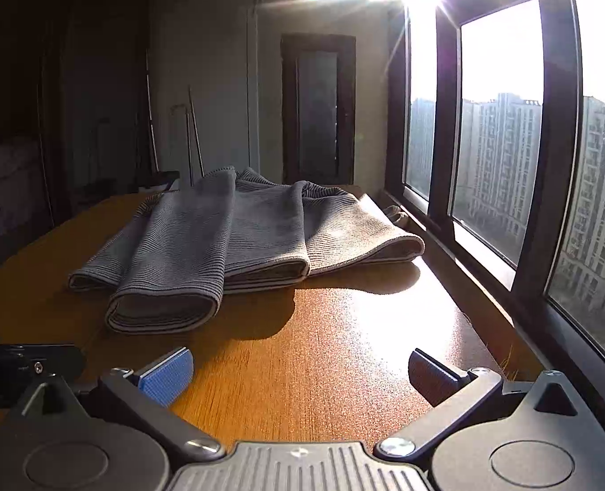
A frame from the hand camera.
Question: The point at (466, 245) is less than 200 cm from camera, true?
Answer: Yes

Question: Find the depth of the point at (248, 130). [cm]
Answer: 199.6 cm

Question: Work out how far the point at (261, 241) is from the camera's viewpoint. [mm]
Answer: 327 mm

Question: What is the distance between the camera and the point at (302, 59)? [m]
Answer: 1.863 m

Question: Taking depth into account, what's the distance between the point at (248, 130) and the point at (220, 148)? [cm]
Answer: 20.9 cm

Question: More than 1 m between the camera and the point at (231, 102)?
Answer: Yes

